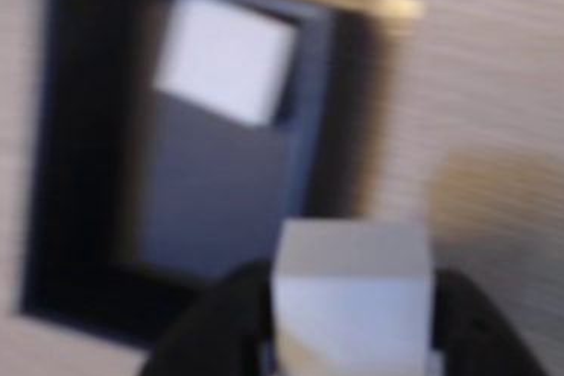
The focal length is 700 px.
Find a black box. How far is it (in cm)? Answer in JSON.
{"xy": [93, 146], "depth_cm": 15.5}
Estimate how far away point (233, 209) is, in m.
0.164
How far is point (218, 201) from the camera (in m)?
0.164
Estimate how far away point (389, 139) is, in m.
0.153
